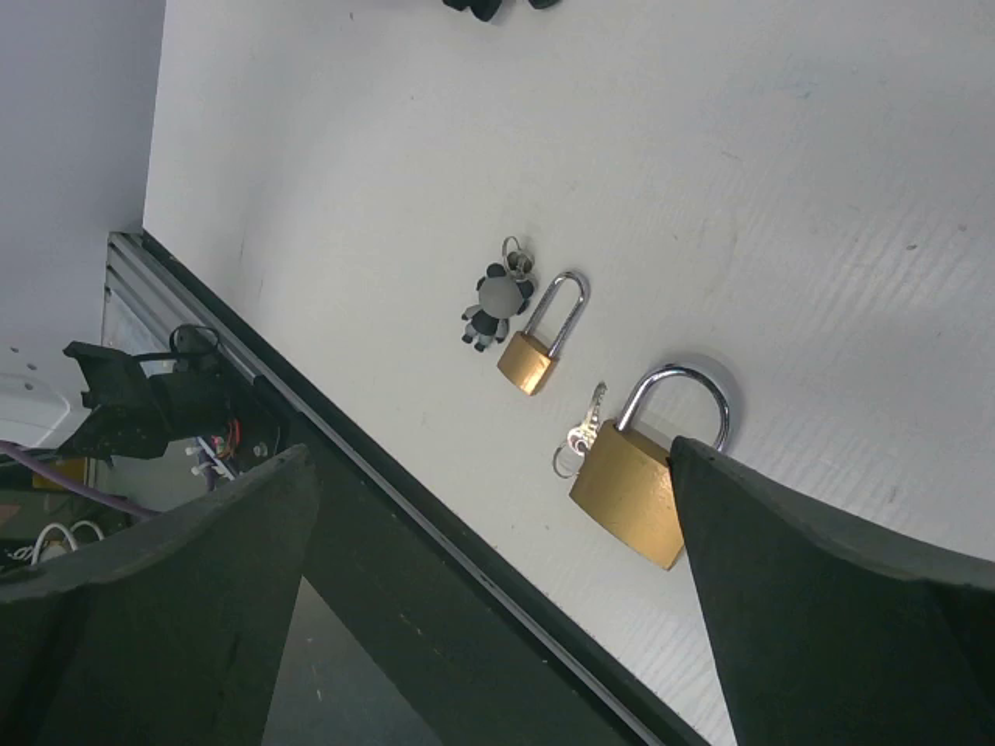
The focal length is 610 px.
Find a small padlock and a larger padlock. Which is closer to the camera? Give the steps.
Small padlock: at (526, 364), depth: about 35.0 cm
Larger padlock: at (624, 488), depth: about 31.2 cm
Compare the depths: 31.2 < 35.0
Answer: larger padlock
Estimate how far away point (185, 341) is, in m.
0.60
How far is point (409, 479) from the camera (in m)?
0.44
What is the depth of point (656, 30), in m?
0.29
